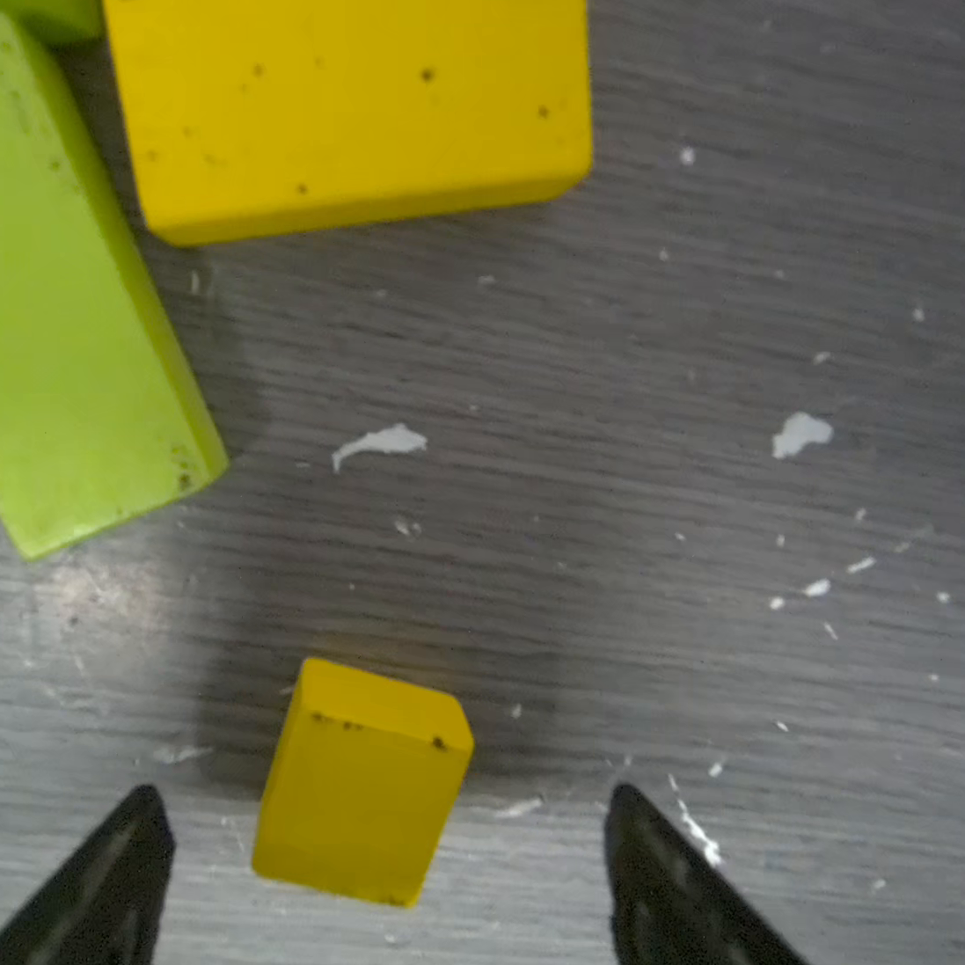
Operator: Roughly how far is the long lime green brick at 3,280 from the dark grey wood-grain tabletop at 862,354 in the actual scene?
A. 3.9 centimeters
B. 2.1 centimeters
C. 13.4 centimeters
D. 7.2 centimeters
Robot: C
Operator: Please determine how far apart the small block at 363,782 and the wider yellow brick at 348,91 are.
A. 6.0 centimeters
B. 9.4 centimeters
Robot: B
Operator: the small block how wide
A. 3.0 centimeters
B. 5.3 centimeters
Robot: A
